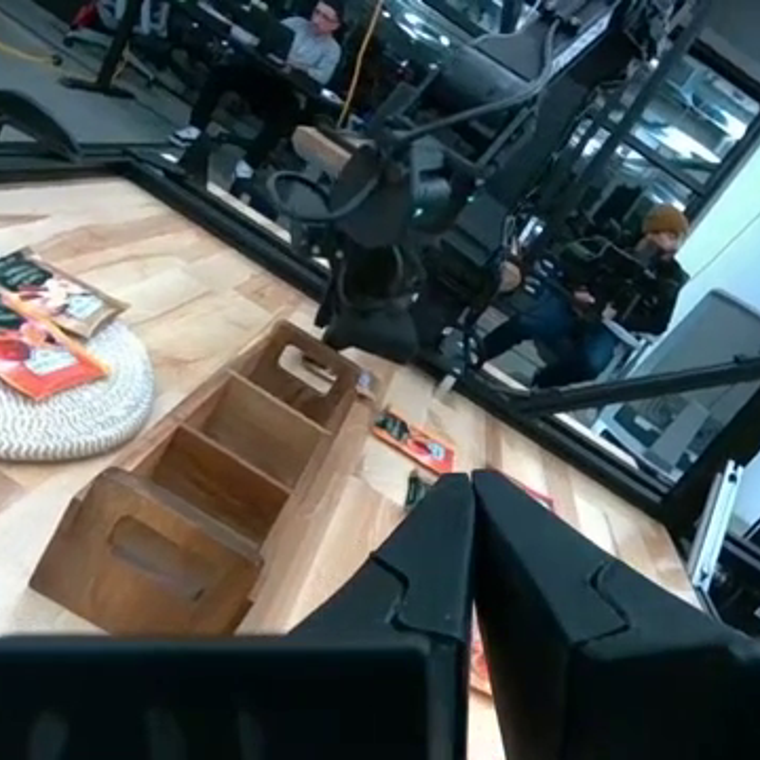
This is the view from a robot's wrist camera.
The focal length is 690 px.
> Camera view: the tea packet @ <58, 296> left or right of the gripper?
left
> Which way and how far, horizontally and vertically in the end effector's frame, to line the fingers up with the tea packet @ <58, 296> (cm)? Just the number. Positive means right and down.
(-23.2, 3.6)
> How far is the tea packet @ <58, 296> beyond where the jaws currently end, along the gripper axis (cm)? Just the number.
32.0
